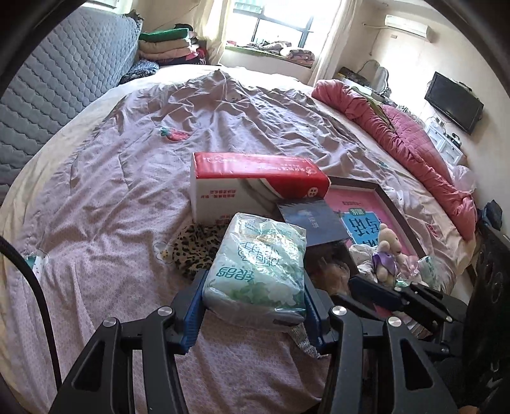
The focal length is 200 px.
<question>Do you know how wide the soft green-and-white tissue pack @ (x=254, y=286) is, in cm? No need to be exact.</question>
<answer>5</answer>
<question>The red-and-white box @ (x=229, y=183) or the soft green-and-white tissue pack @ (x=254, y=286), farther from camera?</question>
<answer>red-and-white box</answer>
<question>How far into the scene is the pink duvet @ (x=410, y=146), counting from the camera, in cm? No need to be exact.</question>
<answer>67</answer>
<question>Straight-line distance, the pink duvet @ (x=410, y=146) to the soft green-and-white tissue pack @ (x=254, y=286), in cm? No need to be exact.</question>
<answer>105</answer>
